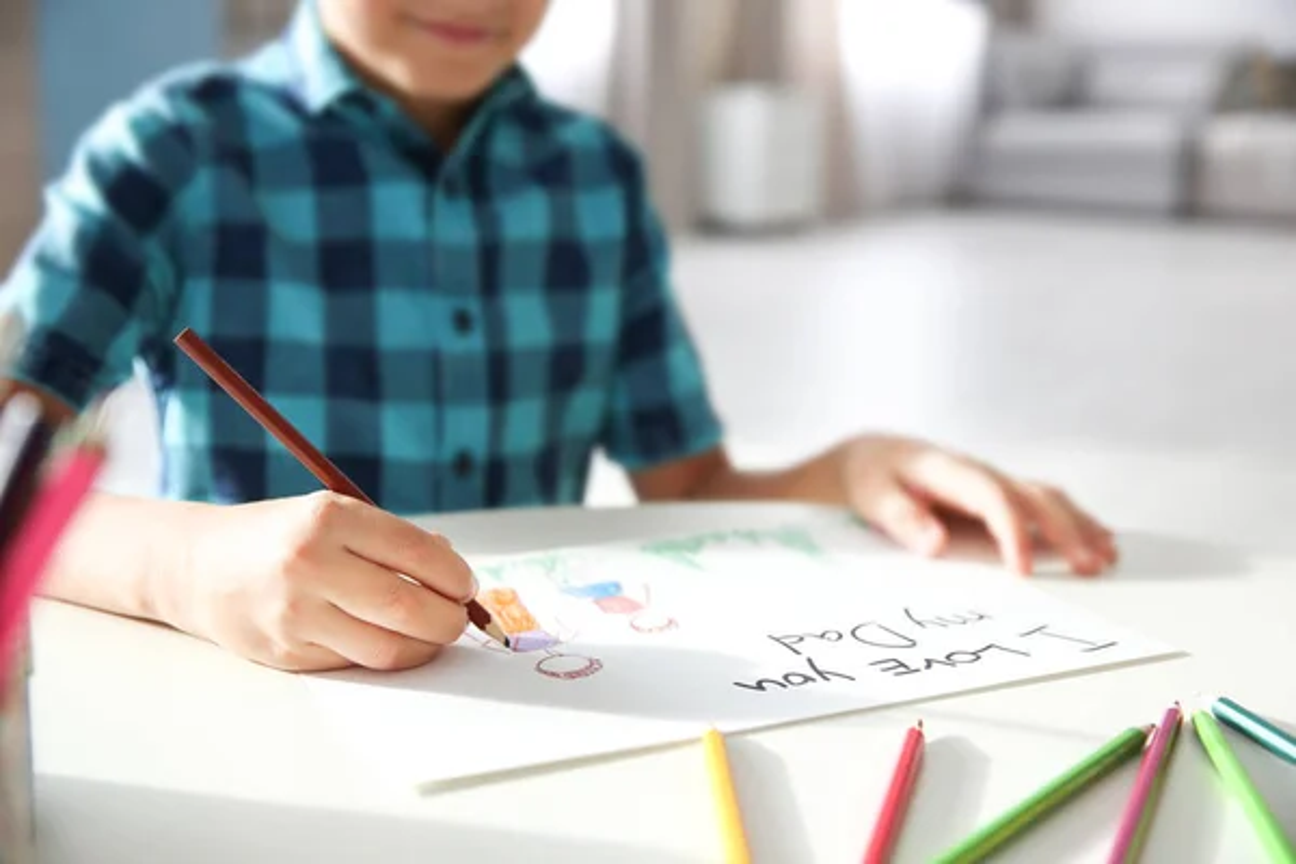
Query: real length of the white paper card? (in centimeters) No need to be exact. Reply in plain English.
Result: Looks like 28 cm.
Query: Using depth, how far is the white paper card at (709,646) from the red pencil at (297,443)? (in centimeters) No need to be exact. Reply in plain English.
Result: About 16 cm.
